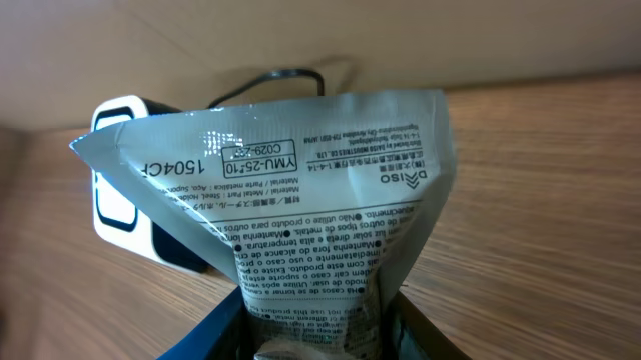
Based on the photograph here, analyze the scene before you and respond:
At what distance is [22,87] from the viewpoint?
0.427 m

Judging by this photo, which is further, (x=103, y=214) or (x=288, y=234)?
(x=103, y=214)

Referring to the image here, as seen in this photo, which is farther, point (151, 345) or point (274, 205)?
point (151, 345)

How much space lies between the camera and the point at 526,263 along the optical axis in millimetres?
140

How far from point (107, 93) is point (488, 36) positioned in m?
0.383

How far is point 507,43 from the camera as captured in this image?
5.82 inches

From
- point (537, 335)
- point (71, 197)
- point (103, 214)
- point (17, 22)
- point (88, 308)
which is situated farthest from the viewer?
point (71, 197)

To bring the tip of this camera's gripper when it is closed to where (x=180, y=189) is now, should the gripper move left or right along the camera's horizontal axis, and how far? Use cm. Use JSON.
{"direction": "left", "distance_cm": 2.7}

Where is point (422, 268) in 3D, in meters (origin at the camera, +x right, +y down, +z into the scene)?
(0.053, 0.045, 0.164)

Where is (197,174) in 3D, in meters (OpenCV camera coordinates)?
(-0.024, -0.001, 0.066)

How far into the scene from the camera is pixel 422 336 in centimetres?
6.3

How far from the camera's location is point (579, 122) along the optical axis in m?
0.144

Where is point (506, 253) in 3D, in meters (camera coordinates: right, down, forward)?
(0.085, 0.034, 0.145)

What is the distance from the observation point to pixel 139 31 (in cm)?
22.8

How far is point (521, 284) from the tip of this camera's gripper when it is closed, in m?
0.099

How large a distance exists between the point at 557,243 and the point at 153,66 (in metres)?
0.308

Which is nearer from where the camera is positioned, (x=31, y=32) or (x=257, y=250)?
(x=257, y=250)

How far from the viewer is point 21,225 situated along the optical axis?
539 mm

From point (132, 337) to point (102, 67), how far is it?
249mm

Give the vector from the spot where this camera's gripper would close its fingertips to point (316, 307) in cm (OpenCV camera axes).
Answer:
(0.0, -0.7, -2.6)

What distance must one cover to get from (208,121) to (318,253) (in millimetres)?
35

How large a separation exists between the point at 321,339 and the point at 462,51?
0.150 metres

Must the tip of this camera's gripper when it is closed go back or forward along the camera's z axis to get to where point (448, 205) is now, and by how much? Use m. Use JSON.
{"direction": "forward", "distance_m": 0.071}

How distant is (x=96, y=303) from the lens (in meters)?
0.332

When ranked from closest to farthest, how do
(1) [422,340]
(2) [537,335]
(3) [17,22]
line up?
(1) [422,340], (2) [537,335], (3) [17,22]

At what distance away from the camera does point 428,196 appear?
0.067 meters

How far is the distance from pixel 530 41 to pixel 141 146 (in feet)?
0.527
